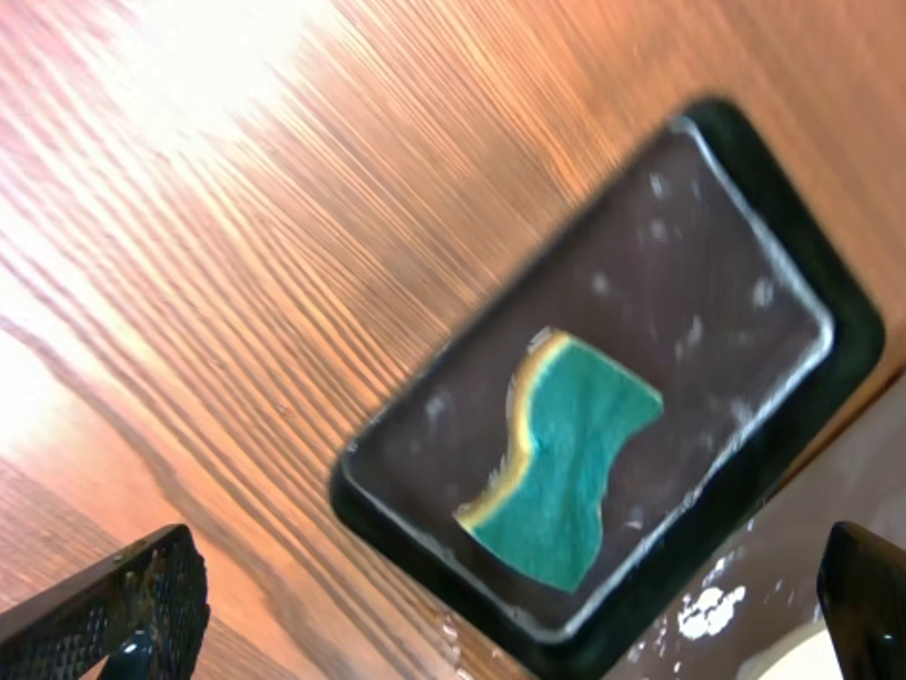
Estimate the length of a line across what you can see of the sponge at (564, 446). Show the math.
Actual size ≈ 12.6 cm
Edge pixels: (512, 568), (605, 355)
Size in the image = √((605 - 512)² + (568 - 355)²) = 232 px
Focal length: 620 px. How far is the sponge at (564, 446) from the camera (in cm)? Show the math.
Distance = focal length · actual size / size in the image = 620 · 12.6 / 232 = 33.7 cm
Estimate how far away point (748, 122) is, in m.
0.340
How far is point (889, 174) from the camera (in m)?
0.376
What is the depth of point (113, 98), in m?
0.256
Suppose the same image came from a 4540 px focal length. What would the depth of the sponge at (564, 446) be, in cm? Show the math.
Distance = focal length · actual size / size in the image = 4540 · 12.6 / 232 = 246.6 cm
